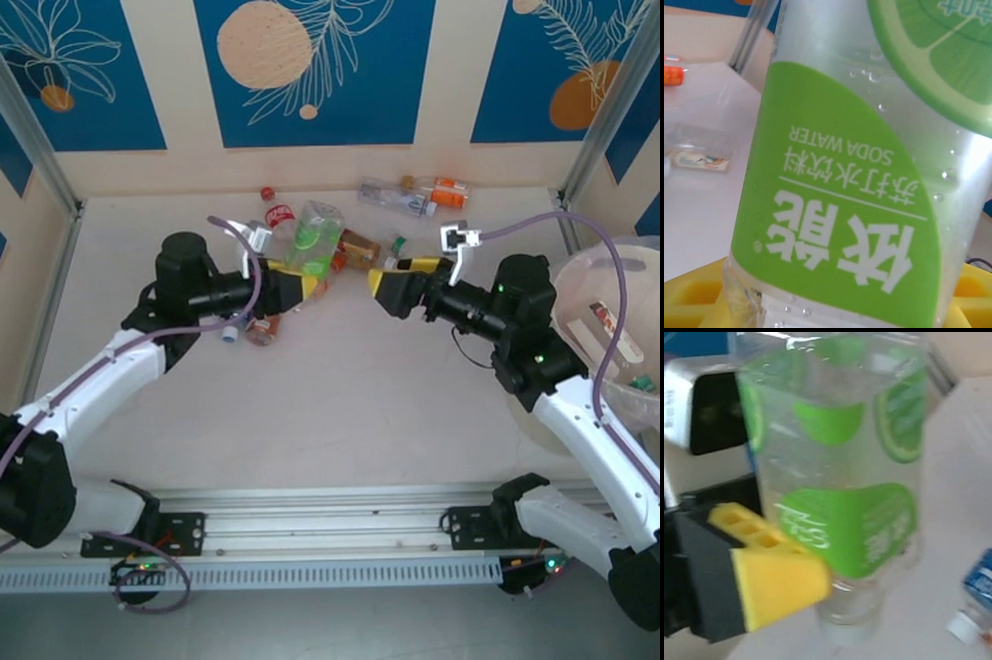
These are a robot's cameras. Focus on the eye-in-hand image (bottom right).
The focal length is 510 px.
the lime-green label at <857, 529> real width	5cm.
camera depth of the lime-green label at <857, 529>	19cm.
